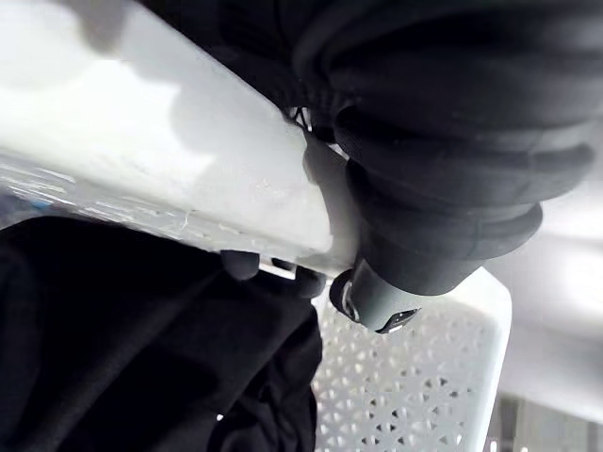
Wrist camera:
- depth reading for the spot at (394, 360): 8.0 inches
- the spot at (414, 340) → the spot at (387, 419) length: 2.2 inches
- est. distance the spot at (455, 259) to the spot at (394, 360): 6.2 inches
- straight-line distance the spot at (447, 268) to the spot at (545, 30): 1.9 inches
- depth of the spot at (545, 30): 1.4 inches
- larger camera distance the spot at (447, 268) or the spot at (387, 419): the spot at (387, 419)
